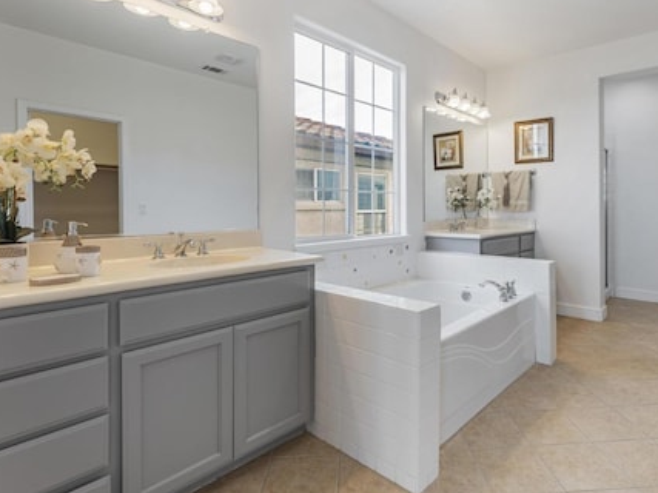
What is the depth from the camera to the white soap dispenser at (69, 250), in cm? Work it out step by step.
Edge pixels: (74, 221), (65, 273)
Physical size across the view ≈ 19.0 cm
Size in pixels = √((74 - 65)² + (273 - 221)²) = 53 px
Focal length ≈ 410 px
Depth = focal length · physical size / size in pixels = 410 · 19.0 / 53 = 147.0 cm
